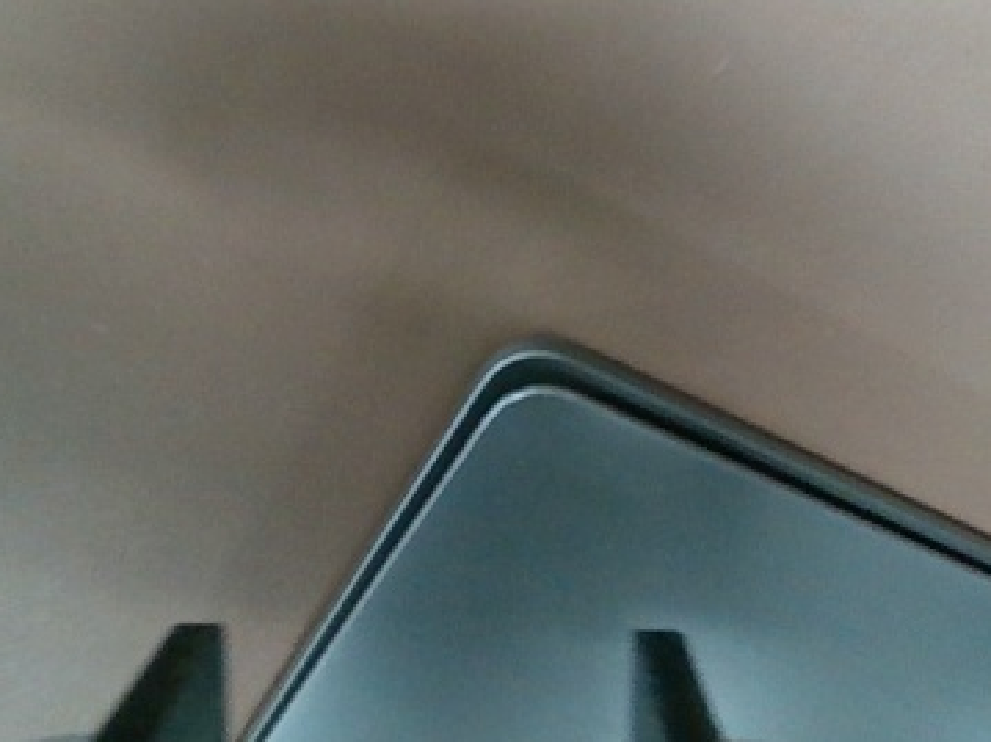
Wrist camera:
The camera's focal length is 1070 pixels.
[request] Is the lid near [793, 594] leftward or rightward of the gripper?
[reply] Right.
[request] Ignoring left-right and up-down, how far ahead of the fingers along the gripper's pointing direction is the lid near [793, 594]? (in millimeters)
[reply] 35 mm.
